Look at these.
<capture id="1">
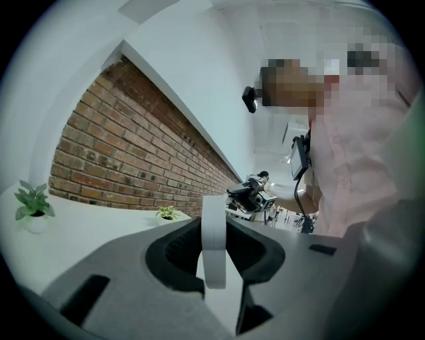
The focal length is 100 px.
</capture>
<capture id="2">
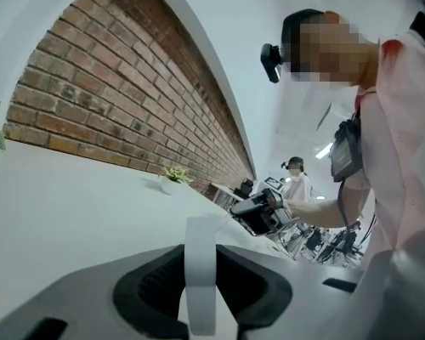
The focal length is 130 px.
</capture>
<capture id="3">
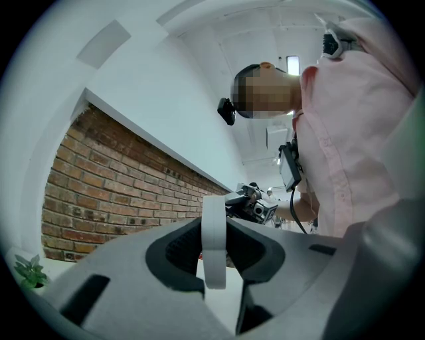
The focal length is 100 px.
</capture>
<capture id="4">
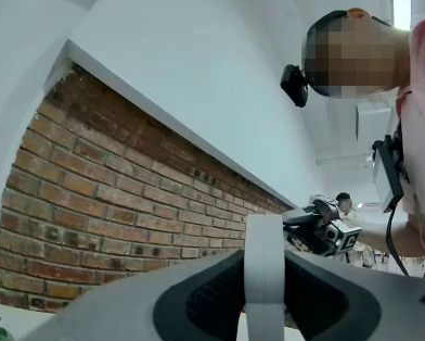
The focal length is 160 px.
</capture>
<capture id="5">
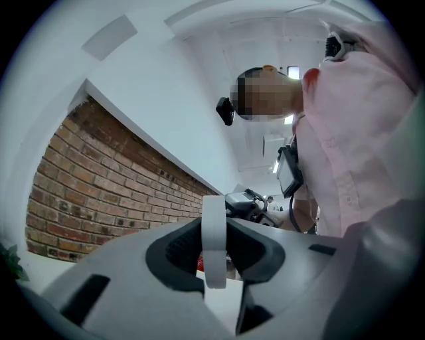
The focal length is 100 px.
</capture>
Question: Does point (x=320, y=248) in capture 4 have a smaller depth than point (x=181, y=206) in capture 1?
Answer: Yes

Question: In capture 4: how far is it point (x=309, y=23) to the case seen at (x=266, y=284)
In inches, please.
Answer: 85.1 inches

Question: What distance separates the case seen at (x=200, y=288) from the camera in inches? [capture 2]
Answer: 3.0 inches

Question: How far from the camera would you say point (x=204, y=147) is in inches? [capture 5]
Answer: 47.5 inches

